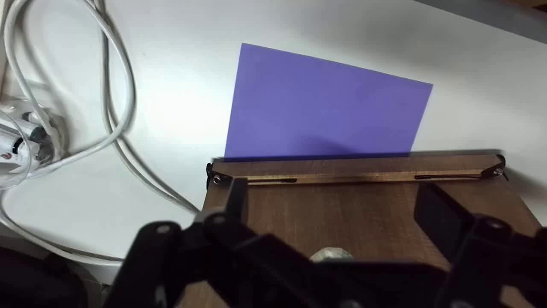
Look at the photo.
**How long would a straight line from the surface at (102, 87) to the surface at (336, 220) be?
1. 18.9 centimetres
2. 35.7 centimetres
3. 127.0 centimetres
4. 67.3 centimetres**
2.

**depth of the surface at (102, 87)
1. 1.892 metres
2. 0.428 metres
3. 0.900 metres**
2.

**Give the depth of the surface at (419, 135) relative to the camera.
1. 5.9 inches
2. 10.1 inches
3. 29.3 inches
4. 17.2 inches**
4.

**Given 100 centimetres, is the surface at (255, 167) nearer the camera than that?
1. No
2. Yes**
2.

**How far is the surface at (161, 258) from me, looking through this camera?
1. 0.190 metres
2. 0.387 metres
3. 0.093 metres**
3.

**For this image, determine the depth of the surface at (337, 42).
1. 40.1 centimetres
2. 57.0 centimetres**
1.

